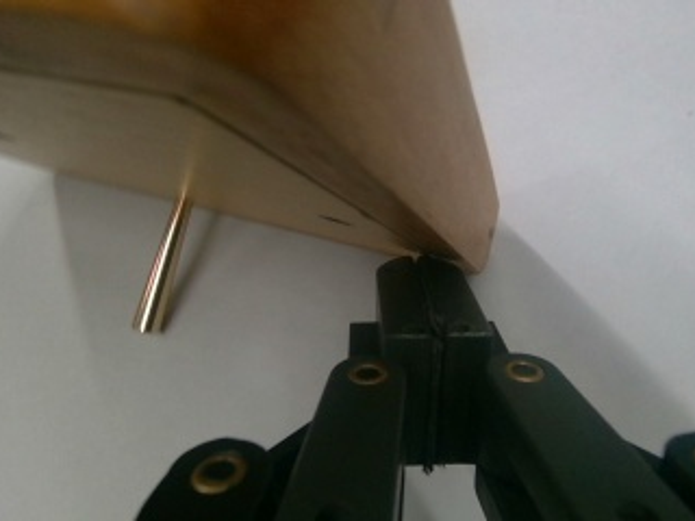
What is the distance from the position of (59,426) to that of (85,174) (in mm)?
85

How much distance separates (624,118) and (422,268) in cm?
10.1

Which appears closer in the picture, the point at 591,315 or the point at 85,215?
the point at 591,315

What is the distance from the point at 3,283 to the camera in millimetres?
168

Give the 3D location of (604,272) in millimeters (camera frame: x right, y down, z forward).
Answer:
(70, 3, 124)

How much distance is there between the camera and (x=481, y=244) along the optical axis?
0.118 metres

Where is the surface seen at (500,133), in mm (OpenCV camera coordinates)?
(51, -43, 155)

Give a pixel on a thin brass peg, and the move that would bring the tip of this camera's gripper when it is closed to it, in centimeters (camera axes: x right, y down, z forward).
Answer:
(163, 274), offset (-7.3, -0.2, 4.2)

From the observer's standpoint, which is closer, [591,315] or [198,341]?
[591,315]

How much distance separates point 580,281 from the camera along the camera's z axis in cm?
12.5

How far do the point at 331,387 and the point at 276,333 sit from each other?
7.1 cm

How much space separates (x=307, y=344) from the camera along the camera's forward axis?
0.435 feet

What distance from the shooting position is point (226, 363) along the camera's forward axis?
0.443 ft

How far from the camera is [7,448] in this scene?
137 millimetres

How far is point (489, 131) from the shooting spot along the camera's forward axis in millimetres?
157

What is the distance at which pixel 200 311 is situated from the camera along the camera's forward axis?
0.145 metres

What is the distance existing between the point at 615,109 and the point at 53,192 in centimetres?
20.6

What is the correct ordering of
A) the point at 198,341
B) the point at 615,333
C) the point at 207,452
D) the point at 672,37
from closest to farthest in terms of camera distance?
the point at 207,452
the point at 615,333
the point at 198,341
the point at 672,37
